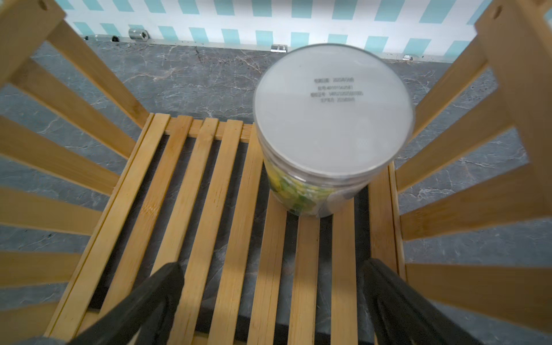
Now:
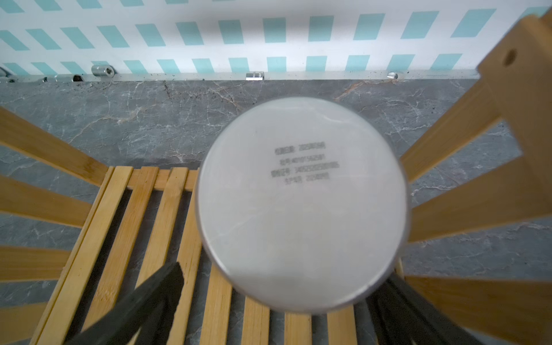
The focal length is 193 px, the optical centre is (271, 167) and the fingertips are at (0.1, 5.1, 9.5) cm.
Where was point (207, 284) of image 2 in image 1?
[232, 214]
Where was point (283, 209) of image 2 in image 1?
[319, 118]
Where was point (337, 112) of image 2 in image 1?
[365, 58]
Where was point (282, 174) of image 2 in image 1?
[319, 96]
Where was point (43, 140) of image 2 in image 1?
[107, 76]
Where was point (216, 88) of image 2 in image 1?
[243, 57]
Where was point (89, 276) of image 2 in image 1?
[133, 199]
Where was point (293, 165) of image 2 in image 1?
[328, 90]
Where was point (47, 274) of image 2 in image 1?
[102, 188]
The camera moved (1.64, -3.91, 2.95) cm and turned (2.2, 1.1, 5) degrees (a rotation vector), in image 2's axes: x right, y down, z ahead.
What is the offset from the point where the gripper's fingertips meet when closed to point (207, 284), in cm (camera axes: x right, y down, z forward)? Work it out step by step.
Match in image 1: (232, 214)
Lens distortion: small
With the camera's turn undone = (232, 214) rotated by (-2.2, -1.1, -5) degrees = (232, 226)
Disparity in y = 226 - 284 = -58 px
Pixels from centre = 226 - 167 = 59 px
Depth = (focal length · move down - pixels from centre · move ahead) / disparity = (193 · (-3.91) - 59 · 2.95) / (-58) = (-754.63 - 174.05) / (-58) = -928.68 / (-58) = 16.0 cm
Right of the camera ≈ -5.4 cm
Down from the camera ≈ 9.1 cm
From the fingertips = (right, down, depth) - fingertips = (-5.4, 9.1, 16.0) - (0.1, 5.1, 9.5) = (-5.5, 4.0, 6.5) cm
Would closing now pinch that exact spot? no
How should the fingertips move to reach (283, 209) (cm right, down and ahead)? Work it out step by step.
Match in image 1: (319, 118)
Lens distortion: small, but non-square pixels can throw off triangulation
Depth ≈ 7.6 cm
Right of the camera ≈ 0.5 cm
Down from the camera ≈ 1.5 cm
From the fingertips = (right, down, depth) - fingertips = (0.5, 1.5, 7.6) - (0.1, 5.1, 9.5) = (0.4, -3.6, -1.9) cm
Would closing now pinch that exact spot? no
